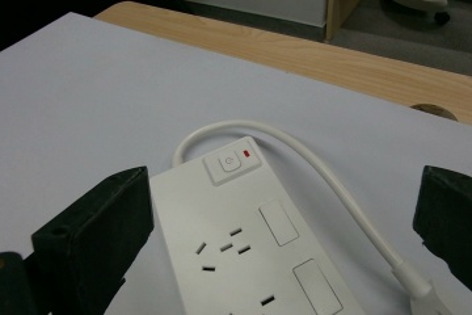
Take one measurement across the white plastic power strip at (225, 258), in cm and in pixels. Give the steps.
Physical span ≈ 8.3 cm
Edge pixels: (177, 279), (306, 224)
Span in the image = sqrt((306 - 177)^2 + (279 - 224)^2) = 140 px
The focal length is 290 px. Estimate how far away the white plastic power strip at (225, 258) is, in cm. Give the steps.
Distance from the camera = focal length * physical span / span in the image = 290 * 8.3 / 140 = 17.2 cm
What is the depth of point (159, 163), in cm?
25.0
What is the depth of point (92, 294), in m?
0.064
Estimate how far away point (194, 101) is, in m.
0.295
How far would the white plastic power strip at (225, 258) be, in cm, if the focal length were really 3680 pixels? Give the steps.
Distance from the camera = focal length * physical span / span in the image = 3680 * 8.3 / 140 = 218.2 cm
